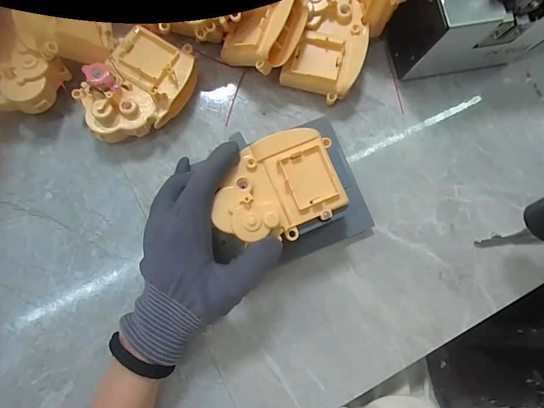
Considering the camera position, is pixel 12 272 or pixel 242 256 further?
pixel 12 272

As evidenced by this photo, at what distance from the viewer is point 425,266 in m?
0.310

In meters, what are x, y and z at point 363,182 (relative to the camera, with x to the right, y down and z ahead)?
(0.084, -0.020, 0.315)

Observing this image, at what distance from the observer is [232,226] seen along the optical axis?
23.5cm

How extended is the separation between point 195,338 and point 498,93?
370 mm

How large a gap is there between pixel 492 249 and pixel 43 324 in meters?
0.395

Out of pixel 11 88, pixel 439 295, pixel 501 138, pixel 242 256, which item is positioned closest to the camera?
pixel 242 256

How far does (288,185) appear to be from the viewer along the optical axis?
0.246 m

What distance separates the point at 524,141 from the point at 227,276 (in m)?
0.320

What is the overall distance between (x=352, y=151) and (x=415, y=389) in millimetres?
250

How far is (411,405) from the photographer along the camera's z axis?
30.0 cm

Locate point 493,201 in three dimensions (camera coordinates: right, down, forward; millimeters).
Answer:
(210, -3, 328)

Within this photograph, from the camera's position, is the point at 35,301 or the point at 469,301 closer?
the point at 35,301

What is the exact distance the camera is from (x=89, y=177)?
0.288 metres

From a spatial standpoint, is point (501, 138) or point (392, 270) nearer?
point (392, 270)

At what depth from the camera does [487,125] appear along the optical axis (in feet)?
1.115

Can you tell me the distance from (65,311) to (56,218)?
0.077m

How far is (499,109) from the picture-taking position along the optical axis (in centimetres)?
34.3

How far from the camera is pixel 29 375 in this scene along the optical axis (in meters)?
0.259

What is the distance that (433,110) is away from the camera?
1.098 feet

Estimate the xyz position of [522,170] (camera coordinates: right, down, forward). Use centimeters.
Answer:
(24.2, -3.2, 33.6)

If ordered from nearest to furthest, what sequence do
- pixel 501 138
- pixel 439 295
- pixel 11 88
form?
pixel 11 88, pixel 439 295, pixel 501 138

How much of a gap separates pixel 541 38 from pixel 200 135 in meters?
0.317
